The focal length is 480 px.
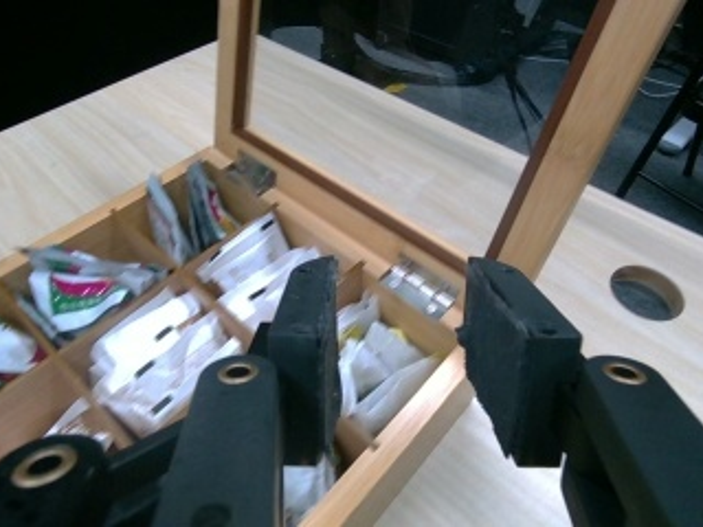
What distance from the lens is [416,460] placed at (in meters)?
0.24

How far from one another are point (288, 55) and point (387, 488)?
9.15 inches

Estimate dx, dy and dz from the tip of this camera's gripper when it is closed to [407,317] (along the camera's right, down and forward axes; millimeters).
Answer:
(19, 22, 141)

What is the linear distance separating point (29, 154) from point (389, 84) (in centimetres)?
38.6

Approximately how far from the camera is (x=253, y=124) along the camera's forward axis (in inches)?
12.19

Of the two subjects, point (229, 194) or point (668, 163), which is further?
point (668, 163)

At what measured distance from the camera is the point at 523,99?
0.627 ft

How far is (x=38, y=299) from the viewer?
0.855ft

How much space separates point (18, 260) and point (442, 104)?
0.24m

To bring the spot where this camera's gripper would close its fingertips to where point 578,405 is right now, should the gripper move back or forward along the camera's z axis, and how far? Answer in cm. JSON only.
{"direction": "back", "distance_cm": 4.3}

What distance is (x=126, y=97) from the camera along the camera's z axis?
1.678 feet

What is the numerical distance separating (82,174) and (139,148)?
55 millimetres

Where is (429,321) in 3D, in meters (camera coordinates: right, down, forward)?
(0.040, 0.030, 0.242)

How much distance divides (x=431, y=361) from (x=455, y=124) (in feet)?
0.38

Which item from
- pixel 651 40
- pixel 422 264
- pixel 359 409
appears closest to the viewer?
pixel 651 40

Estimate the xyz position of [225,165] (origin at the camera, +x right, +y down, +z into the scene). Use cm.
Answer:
(-8.3, -6.4, 31.6)

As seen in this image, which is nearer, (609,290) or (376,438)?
(376,438)

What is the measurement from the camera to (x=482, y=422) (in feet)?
0.91

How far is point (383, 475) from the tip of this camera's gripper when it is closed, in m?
0.11

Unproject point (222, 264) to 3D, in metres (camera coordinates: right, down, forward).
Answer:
(-0.072, 0.001, 0.269)

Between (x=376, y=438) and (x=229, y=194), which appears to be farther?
(x=229, y=194)

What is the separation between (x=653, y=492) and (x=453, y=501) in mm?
227

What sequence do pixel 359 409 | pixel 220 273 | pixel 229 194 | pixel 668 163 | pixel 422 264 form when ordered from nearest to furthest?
1. pixel 359 409
2. pixel 422 264
3. pixel 220 273
4. pixel 229 194
5. pixel 668 163

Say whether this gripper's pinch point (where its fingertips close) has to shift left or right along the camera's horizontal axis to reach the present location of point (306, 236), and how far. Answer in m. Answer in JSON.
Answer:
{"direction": "left", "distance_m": 0.037}

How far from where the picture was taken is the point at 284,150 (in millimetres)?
297

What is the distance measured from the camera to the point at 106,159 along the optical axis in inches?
17.43

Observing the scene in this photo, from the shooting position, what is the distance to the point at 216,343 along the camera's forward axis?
0.25 metres
